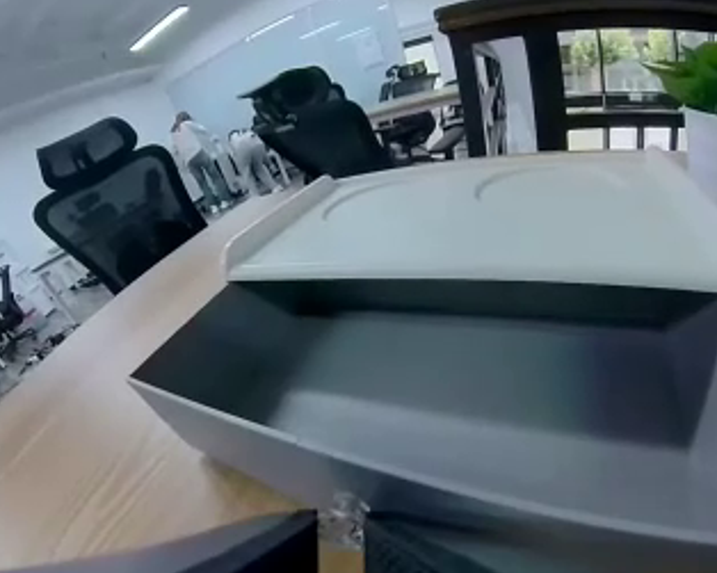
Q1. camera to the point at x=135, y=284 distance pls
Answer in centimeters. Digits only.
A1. 52.6

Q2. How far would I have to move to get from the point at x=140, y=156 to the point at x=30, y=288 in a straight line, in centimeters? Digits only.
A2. 406.0

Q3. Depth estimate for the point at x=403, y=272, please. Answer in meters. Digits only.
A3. 0.150

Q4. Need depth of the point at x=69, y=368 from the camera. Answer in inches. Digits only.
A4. 13.1

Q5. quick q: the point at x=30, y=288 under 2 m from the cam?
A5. No

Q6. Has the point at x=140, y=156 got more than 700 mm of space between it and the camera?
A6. Yes

